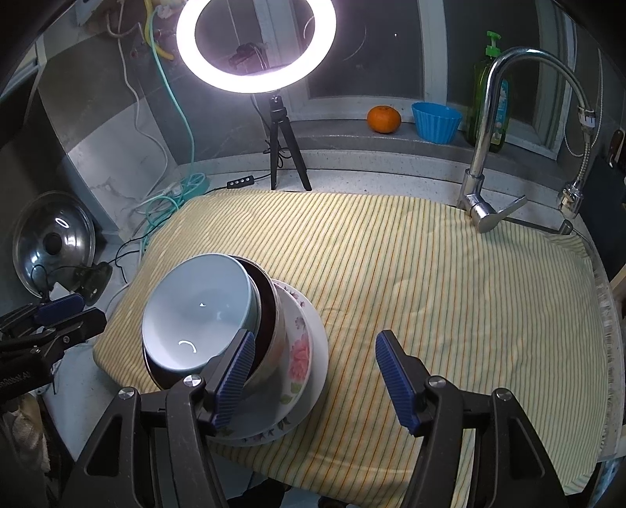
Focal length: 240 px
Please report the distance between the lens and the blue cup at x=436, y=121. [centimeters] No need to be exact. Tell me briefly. The distance from the camera to the blue cup at x=436, y=121 is 36 centimeters.
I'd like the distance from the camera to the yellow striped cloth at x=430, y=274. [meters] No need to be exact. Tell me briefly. Looking through the camera, the yellow striped cloth at x=430, y=274 is about 0.30 meters away.
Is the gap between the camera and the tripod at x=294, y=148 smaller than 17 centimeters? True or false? False
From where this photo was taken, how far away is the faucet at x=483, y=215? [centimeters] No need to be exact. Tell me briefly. In camera coordinates, the faucet at x=483, y=215 has a depth of 29 centimeters.
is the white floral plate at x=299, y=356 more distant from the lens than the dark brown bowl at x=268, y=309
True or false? True
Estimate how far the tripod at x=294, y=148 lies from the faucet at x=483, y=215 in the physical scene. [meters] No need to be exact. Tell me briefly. A string stretched from the faucet at x=483, y=215 to the tripod at x=294, y=148 would measure 0.36 meters.
